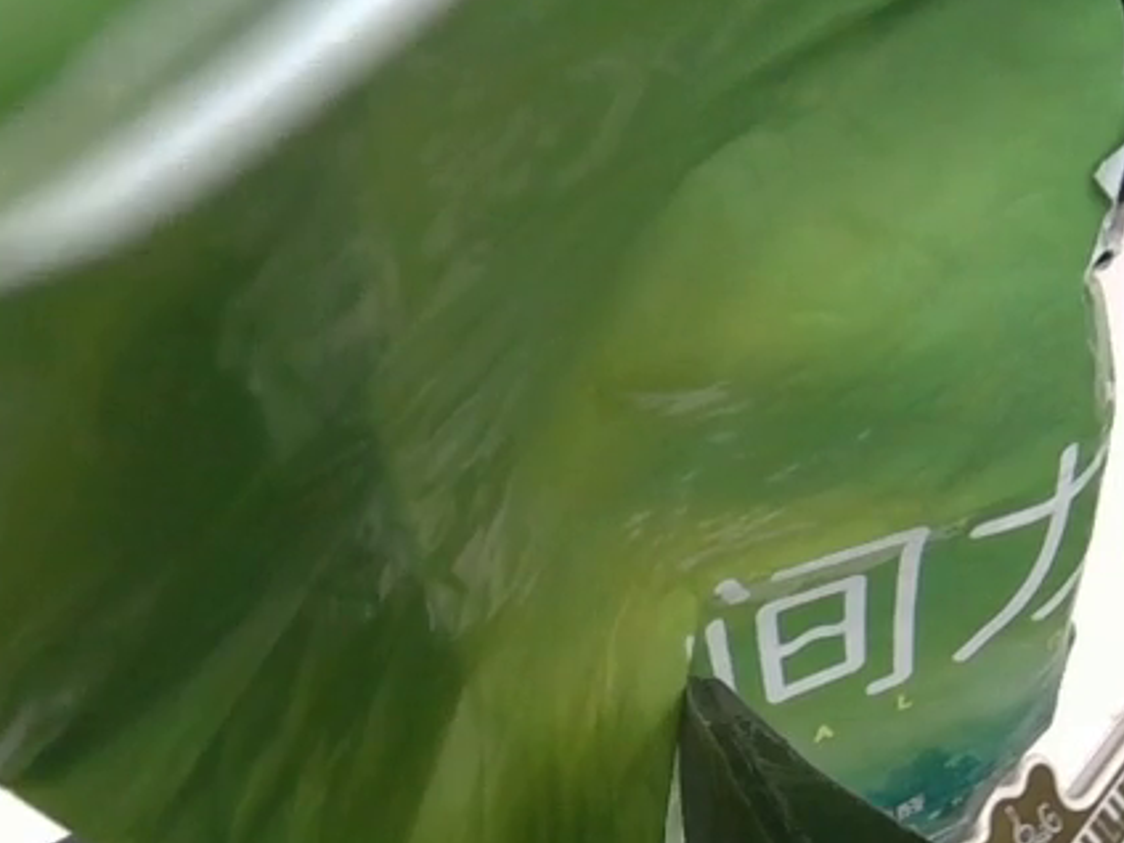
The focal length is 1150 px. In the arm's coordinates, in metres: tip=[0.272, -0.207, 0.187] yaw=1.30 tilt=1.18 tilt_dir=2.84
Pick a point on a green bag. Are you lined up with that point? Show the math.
Green bag: at (269, 337)
Where the gripper would land if lowered straight down: (532, 691)
Error right in the image ≈ -0.021 m
Error up in the image ≈ 0.011 m
Image right, in the arm's axes = (cos(yaw), sin(yaw)) = (cos(1.30), sin(1.30)) = (0.267, 0.964)
Image up, in the arm's axes = (-sin(yaw), cos(yaw)) = (-0.964, 0.267)
Move = error right × image right + error up × image up = -0.021 × (0.267, 0.964) + 0.011 × (-0.964, 0.267) = (-0.016, -0.017) m
New position = tip + move = (0.272, -0.207) + (-0.016, -0.017) = (0.256, -0.224) m
Length of the move = √((-0.016)² + (-0.017)²) = 0.023 m
Lined up (within 0.02 m)? 0.023 ≥ 0.02, so no
